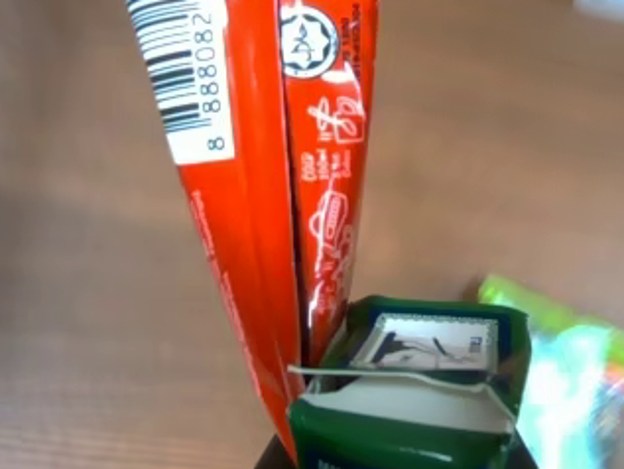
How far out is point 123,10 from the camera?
0.371 m

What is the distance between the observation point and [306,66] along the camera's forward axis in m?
0.080

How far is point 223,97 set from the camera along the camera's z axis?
0.260ft

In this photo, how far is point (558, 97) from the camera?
1.384ft

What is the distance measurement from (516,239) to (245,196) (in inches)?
14.26

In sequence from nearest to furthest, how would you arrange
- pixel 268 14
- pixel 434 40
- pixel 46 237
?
pixel 268 14, pixel 46 237, pixel 434 40

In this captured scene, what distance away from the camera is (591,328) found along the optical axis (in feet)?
1.270

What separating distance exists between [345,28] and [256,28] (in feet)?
0.036

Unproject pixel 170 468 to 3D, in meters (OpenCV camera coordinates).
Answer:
(-0.077, 0.130, 0.370)

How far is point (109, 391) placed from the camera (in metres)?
0.365

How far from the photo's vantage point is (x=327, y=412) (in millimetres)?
72

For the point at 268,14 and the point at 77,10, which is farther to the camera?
the point at 77,10

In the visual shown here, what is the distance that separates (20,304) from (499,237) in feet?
0.925

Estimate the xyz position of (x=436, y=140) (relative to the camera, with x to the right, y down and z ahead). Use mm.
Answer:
(80, -60, 404)

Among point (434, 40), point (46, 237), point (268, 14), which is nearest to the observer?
point (268, 14)

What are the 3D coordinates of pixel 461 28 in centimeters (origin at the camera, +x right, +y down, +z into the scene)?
(9.9, -13.5, 40.9)

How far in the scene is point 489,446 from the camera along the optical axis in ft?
0.218

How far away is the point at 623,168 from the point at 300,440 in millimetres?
428

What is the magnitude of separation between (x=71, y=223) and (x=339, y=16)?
12.33 inches

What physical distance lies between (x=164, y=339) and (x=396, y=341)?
30.3cm

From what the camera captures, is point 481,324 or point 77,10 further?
point 77,10

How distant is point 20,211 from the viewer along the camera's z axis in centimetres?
35.9

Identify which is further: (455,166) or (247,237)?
(455,166)
